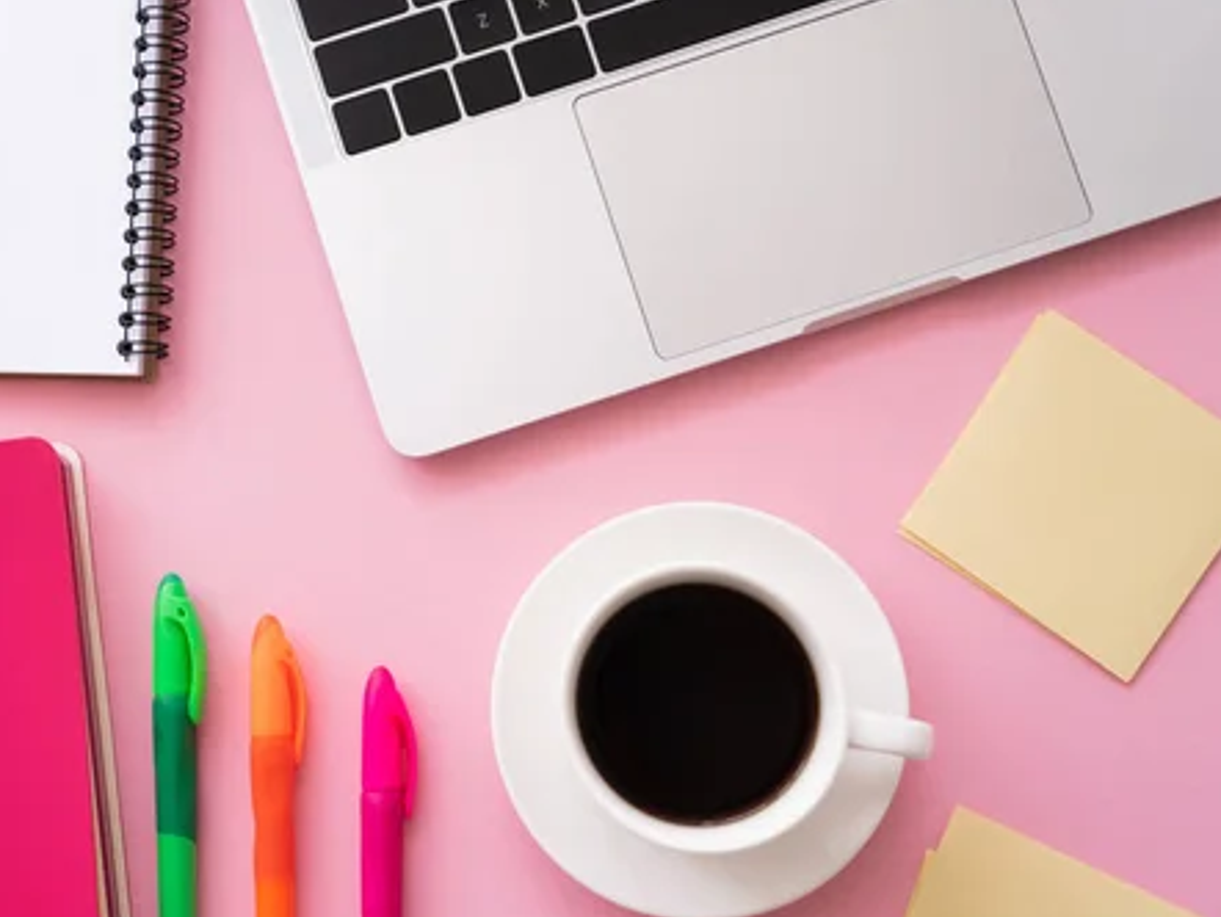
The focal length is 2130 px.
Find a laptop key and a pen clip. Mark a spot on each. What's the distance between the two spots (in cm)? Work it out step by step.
Laptop key: at (385, 53), depth ≈ 61.6 cm
Pen clip: at (194, 653), depth ≈ 62.9 cm
Gap across the image ≈ 18.4 cm
Depth gap = 62.9 − 61.6 = 1.3 cm
Total distance = √(gap across the image² + depth gap²) = √(18.4² + 1.3²) = 18.4 cm
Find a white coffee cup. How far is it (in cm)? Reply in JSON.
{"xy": [830, 708], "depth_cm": 56.4}
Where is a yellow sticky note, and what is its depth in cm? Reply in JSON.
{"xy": [1089, 495], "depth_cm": 62.9}
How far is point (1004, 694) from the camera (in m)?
0.629
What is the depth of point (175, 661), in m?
0.630
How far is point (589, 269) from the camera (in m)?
0.618
